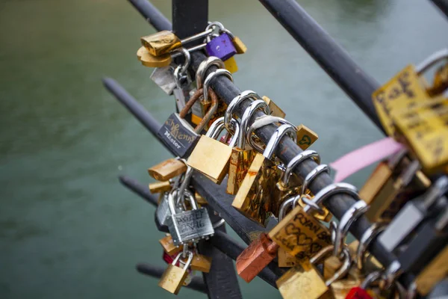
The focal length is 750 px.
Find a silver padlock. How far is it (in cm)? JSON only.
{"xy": [188, 222], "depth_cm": 79.2}
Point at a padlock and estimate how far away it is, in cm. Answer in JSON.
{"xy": [261, 181], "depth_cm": 62.3}
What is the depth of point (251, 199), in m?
0.625
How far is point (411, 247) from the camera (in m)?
0.487
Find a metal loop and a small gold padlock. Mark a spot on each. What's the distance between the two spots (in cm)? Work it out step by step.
Metal loop: pixel (347, 224), depth ≈ 53.4 cm
Small gold padlock: pixel (175, 275), depth ≈ 80.3 cm
Offset in the image plane ≈ 16.2 cm
Depth offset = 80.3 - 53.4 = 26.9 cm
Total distance = √(offset in the image plane² + depth offset²) = √(16.2² + 26.9²) = 31.4 cm
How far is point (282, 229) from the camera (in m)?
0.579
